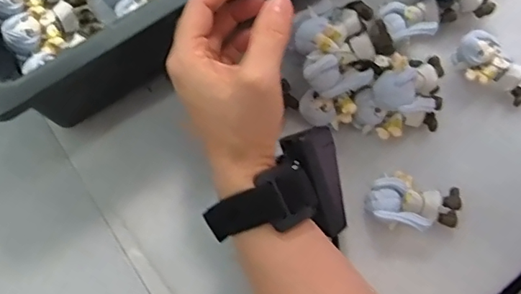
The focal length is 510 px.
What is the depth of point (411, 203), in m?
0.34
